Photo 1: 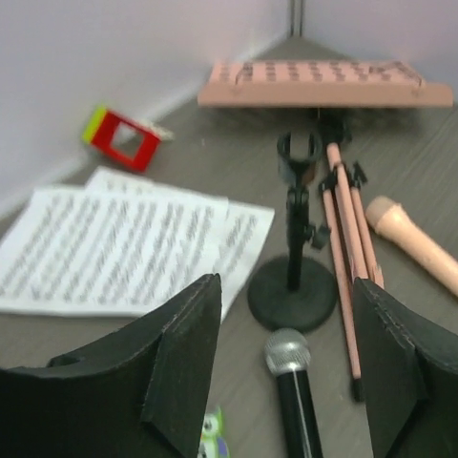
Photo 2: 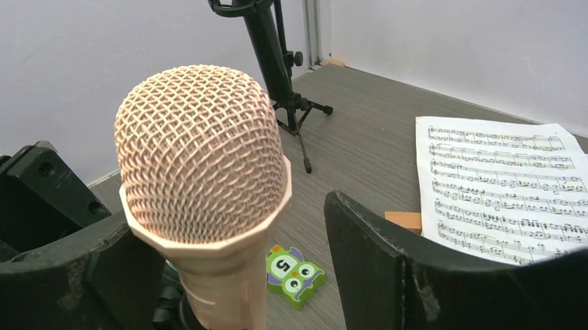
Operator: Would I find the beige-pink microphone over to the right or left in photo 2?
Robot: left
